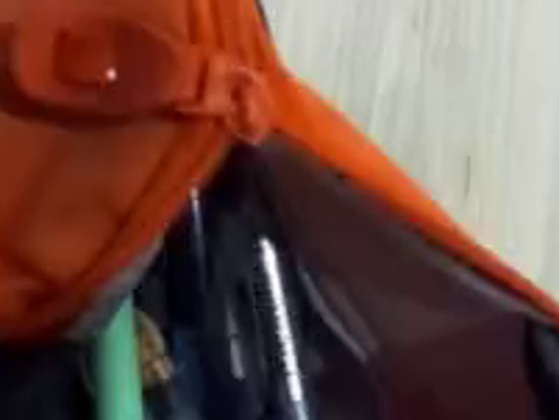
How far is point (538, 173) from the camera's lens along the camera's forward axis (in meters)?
0.341

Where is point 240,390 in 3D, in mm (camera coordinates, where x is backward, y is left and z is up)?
(-219, 8, -39)

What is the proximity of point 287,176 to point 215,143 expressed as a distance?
0.017 metres

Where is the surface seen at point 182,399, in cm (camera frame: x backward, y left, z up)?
(-22.7, 2.2, -4.3)

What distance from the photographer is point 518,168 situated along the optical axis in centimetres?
33.7

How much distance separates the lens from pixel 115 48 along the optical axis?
205mm

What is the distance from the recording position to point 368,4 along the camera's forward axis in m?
0.308

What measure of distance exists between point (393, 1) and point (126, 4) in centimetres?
12.5

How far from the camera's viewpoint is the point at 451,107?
12.70 inches

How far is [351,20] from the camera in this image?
304 millimetres

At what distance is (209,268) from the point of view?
0.222m

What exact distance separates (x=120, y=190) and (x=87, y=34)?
3.4 centimetres

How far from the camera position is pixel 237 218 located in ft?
0.725

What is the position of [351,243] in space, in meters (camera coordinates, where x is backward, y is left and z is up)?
(-0.204, -0.014, -0.007)

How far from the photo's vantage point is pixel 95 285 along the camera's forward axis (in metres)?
0.200
